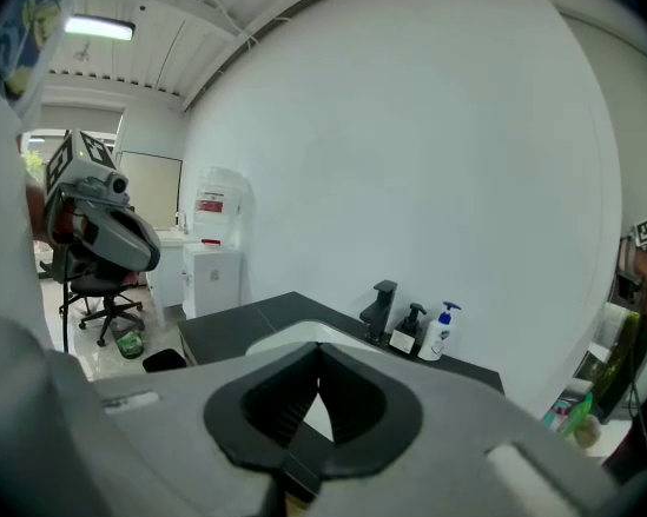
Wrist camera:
Q1. So which is further, the spot at (205, 196) or the spot at (337, 296)?
A1. the spot at (205, 196)

Q2. camera to the spot at (448, 262) distance pls
A2. 43.5 cm

Q3. Please identify which of the spot at (169, 158) and the spot at (395, 126) is nearest the camera.
A3. the spot at (395, 126)

Q4. How far from the camera would you say the spot at (338, 113) is?
A4. 59.1 cm

Q5. Does the spot at (216, 187) lie beyond 200 cm of the camera? Answer yes or no.
A5. no

Q6. Measure the straight-line distance from the spot at (338, 113) to the spot at (448, 262).
A6. 67.6 cm

